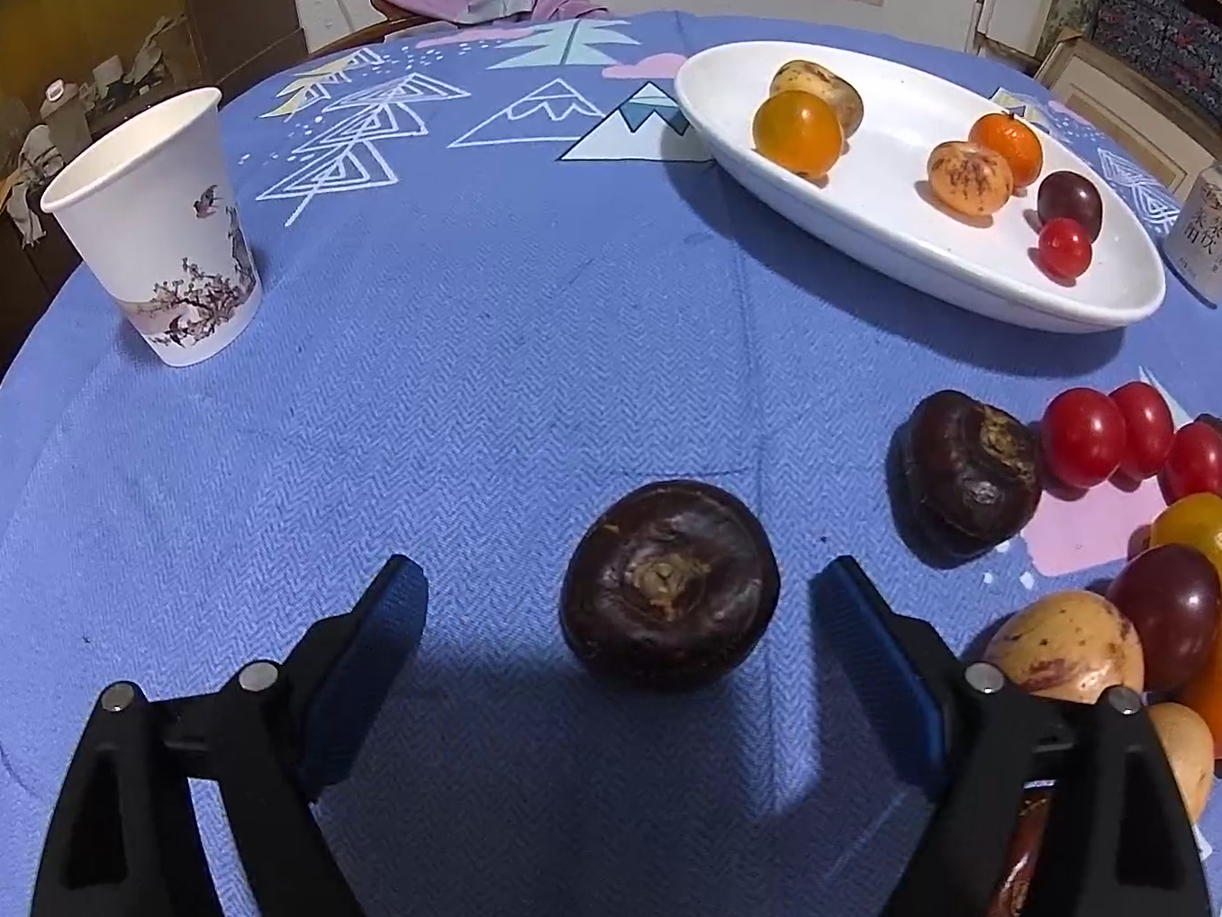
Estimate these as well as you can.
Does the paper cup appear to the left or to the right of the dark round fruit at (672, 582) in the frame?
A: left
B: right
-> A
How do I get the white plate at (891, 208) to the location of the dark round fruit at (672, 582)? Answer in camera directions: left/right, up/down, forward/back.
A: left: 107 mm, then down: 119 mm, then back: 110 mm
B: right: 107 mm, then up: 119 mm, then back: 110 mm
C: left: 107 mm, then up: 119 mm, then back: 110 mm
D: right: 107 mm, then down: 119 mm, then back: 110 mm
-> A
Is the dark round fruit at (672, 582) too wide to fit in a gripper that opens to 20 mm?
A: No
B: Yes
-> B
Does the paper cup need to move down or up in the image so that it reaches the dark round fruit at (672, 582)?
A: down
B: up
-> A
Tell me whether the white plate at (891, 208) has to head closer to the camera or farther from the camera to reach the paper cup.
A: farther
B: closer
-> B
